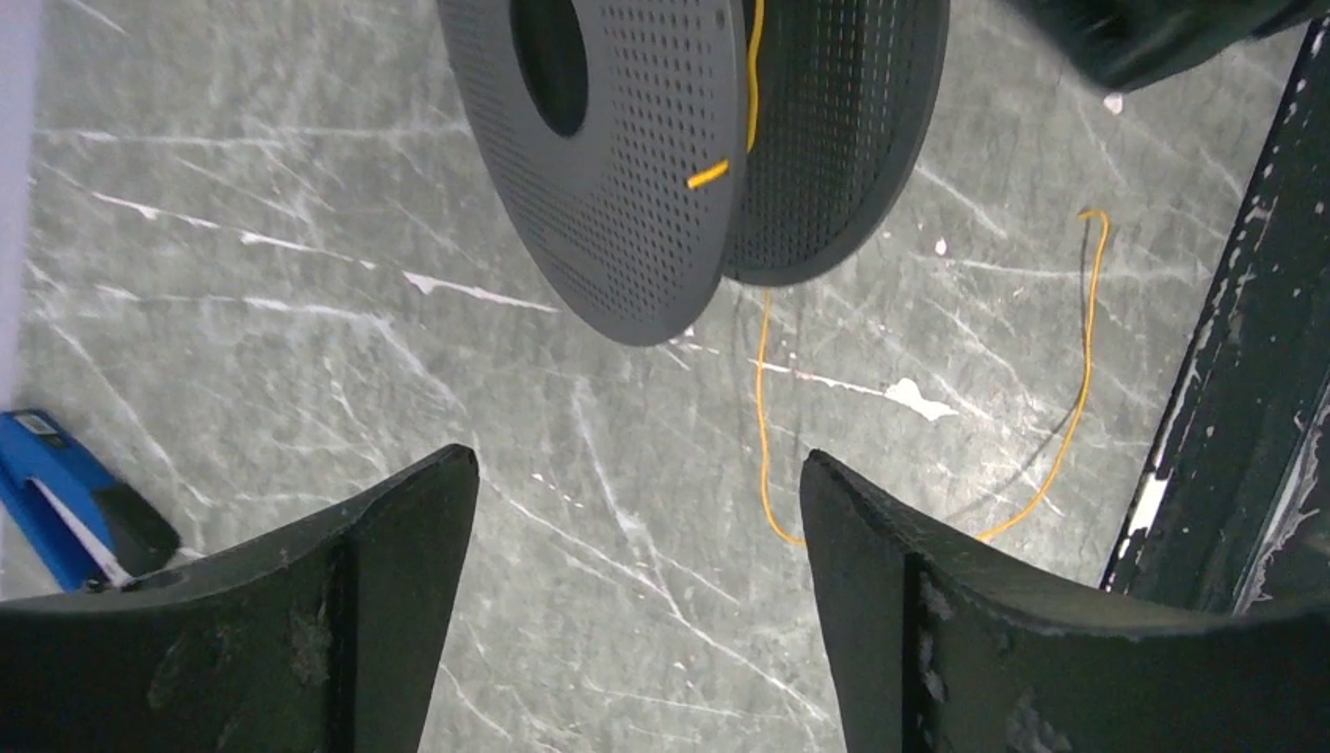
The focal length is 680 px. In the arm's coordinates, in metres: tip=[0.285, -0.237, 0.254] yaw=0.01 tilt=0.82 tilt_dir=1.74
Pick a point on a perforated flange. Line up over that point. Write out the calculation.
Perforated flange: pixel (852, 50)
Spot straight below the gripper: (727, 375)
Error right in the picture: about 0.049 m
Error up in the picture: about 0.109 m
Picture right, in the arm's axes = (cos(yaw), sin(yaw)) = (cos(0.01), sin(0.01)) = (1.000, 0.010)
Picture up, in the arm's axes = (-sin(yaw), cos(yaw)) = (-0.010, 1.000)
Move = error right * picture right + error up * picture up = 0.049 * (1.000, 0.010) + 0.109 * (-0.010, 1.000) = (0.048, 0.109) m
New position = tip + move = (0.285, -0.237) + (0.048, 0.109) = (0.333, -0.128) m
Distance to move = sqrt(0.048^2 + 0.109^2) = 0.119 m
Lined up before moving (within 0.02 m)? 0.119 >= 0.02, so no
